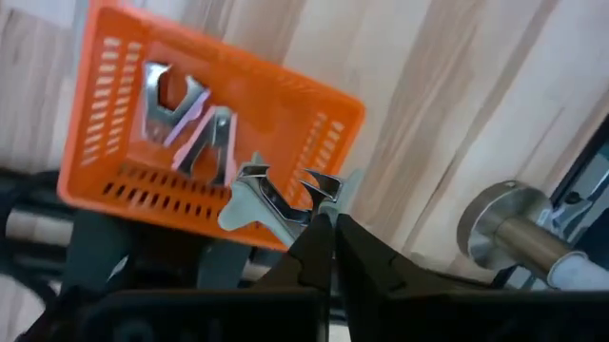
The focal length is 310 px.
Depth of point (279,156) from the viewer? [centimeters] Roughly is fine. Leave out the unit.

25

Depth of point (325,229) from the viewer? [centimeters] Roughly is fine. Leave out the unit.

9

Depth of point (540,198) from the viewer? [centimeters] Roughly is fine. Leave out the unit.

31

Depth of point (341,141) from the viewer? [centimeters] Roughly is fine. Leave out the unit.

20

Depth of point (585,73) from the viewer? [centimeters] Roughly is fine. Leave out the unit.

28

